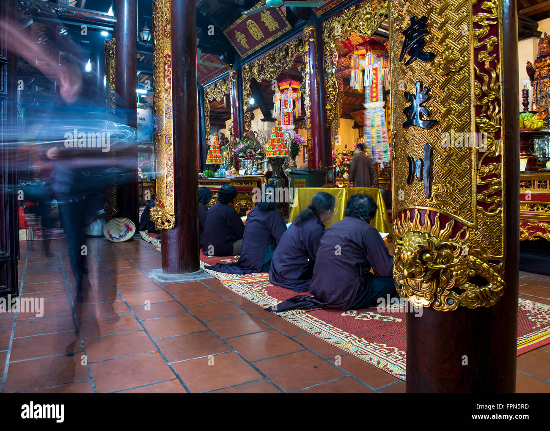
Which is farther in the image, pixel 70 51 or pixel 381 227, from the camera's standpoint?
pixel 381 227

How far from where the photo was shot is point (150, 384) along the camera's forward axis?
1966 millimetres

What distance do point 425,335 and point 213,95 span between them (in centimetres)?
1200

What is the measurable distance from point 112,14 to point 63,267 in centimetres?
530

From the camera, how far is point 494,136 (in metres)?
1.13

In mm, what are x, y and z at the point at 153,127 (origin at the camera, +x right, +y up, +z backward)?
(-1373, 996, -4512)

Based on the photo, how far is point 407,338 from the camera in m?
1.33

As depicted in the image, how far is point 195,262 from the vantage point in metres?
4.40

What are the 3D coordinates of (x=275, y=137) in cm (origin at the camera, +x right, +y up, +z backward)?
(1, 142, -731)

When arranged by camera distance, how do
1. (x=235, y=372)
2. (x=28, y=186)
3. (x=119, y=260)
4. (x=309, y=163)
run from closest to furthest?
(x=235, y=372) < (x=119, y=260) < (x=28, y=186) < (x=309, y=163)

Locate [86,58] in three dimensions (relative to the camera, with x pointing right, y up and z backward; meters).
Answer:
(-4.82, 4.02, -10.23)

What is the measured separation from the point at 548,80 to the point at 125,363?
6949mm

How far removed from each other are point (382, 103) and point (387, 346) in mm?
9139

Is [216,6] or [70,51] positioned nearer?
[70,51]

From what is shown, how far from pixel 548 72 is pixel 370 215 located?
16.3 feet

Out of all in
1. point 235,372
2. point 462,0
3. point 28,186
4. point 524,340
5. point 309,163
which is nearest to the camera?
point 462,0

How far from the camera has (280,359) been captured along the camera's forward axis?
225 centimetres

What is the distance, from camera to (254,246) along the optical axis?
456 cm

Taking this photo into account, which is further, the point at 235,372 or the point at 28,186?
the point at 28,186

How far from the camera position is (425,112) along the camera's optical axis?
3.92 ft

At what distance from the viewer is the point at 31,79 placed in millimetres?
14055

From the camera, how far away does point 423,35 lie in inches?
46.9

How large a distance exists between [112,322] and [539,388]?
2.65 meters
